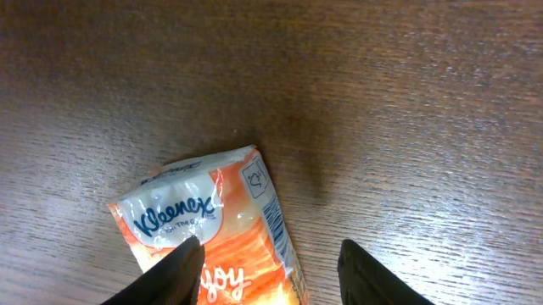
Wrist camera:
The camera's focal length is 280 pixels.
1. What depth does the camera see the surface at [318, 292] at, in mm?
125mm
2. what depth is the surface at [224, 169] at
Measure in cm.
8.9cm
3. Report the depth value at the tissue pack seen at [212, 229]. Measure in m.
0.093m
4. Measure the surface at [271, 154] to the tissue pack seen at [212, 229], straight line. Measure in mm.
36mm
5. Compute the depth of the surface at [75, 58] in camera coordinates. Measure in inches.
4.4in
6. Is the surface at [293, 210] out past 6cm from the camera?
yes
